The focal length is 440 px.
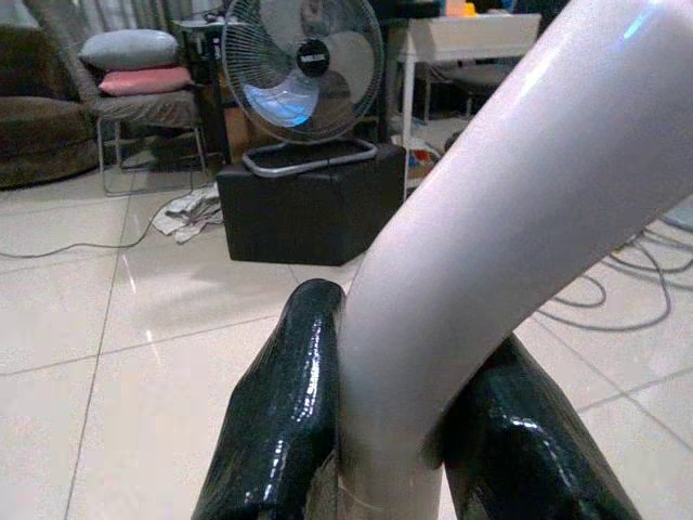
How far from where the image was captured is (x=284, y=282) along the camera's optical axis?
1.22m

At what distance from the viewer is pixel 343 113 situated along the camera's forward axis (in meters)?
1.19

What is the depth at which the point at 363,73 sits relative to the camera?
1.17 m

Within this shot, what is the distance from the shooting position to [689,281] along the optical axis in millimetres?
1158

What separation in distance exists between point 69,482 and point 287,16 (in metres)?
1.07

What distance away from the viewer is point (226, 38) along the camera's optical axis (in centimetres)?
101.8

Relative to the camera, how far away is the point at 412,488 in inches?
2.97

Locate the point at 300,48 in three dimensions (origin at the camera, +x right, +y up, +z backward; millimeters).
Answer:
(-114, 507, -1064)

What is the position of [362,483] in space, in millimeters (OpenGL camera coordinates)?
(3, -40, -76)

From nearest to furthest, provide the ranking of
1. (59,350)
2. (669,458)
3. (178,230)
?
(669,458) < (59,350) < (178,230)

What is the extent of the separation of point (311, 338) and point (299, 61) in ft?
3.69

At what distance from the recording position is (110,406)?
87.9 cm

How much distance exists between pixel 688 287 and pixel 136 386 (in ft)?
4.47

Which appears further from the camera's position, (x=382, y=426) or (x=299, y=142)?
(x=299, y=142)

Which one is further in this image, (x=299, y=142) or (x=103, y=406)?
(x=299, y=142)

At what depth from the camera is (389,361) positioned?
0.06 m

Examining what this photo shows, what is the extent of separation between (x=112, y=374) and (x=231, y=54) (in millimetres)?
780

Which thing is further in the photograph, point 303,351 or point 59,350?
point 59,350

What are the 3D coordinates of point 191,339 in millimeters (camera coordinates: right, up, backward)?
(-368, -198, -1028)

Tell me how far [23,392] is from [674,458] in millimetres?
1257

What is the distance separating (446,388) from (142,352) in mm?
1072

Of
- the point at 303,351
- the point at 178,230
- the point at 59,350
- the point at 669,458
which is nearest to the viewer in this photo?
the point at 303,351

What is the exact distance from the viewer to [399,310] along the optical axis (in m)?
0.06
